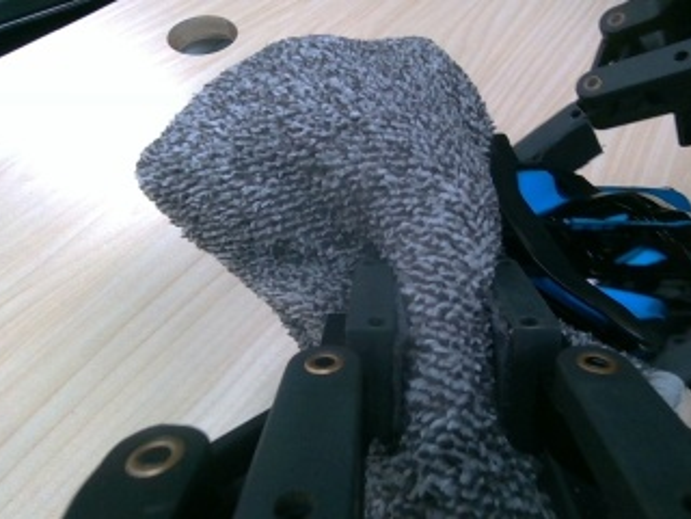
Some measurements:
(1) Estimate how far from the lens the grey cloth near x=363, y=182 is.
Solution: Measured from the camera, the grey cloth near x=363, y=182 is 9.3 centimeters away.
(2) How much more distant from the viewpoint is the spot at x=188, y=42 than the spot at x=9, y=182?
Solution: In this image, the spot at x=188, y=42 is behind the spot at x=9, y=182 by roughly 7.9 centimeters.
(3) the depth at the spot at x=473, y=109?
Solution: Seen from the camera, the spot at x=473, y=109 lies at a depth of 11.2 centimeters.
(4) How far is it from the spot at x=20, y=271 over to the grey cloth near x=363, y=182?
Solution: Taking depth into account, the spot at x=20, y=271 and the grey cloth near x=363, y=182 are 22.2 centimeters apart.
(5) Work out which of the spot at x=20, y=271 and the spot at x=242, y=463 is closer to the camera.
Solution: Comparing the spot at x=20, y=271 and the spot at x=242, y=463, the smaller distance from the camera belongs to the spot at x=242, y=463.
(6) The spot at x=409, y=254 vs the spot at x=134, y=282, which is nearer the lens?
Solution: Weighing the spot at x=409, y=254 against the spot at x=134, y=282 for camera distance, the nearer is the spot at x=409, y=254.
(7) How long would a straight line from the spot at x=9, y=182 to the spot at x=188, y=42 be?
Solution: The distance from the spot at x=9, y=182 to the spot at x=188, y=42 is 15.8 centimeters.
